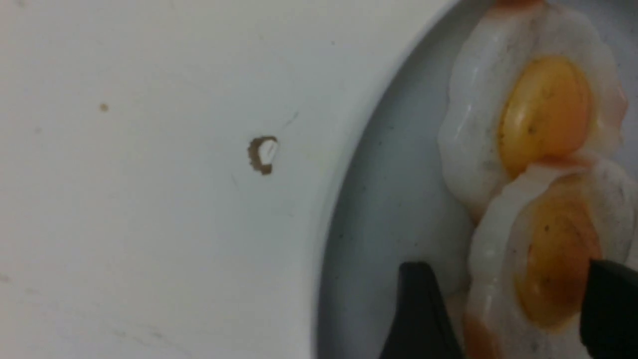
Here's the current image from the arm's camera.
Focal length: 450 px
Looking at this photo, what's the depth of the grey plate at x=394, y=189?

4.8 in

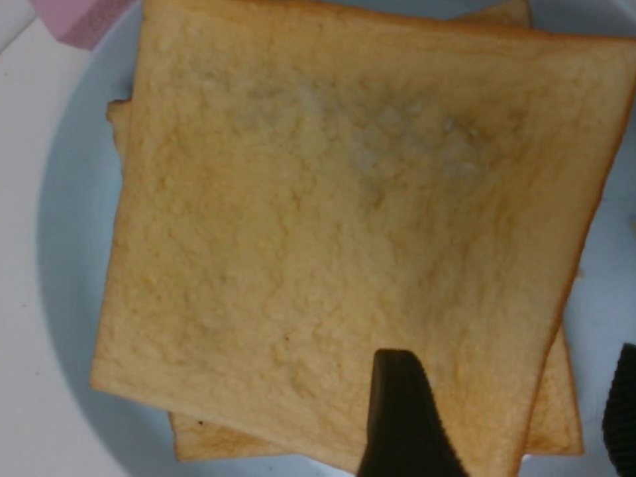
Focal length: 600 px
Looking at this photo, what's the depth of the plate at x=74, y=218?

7.5 in

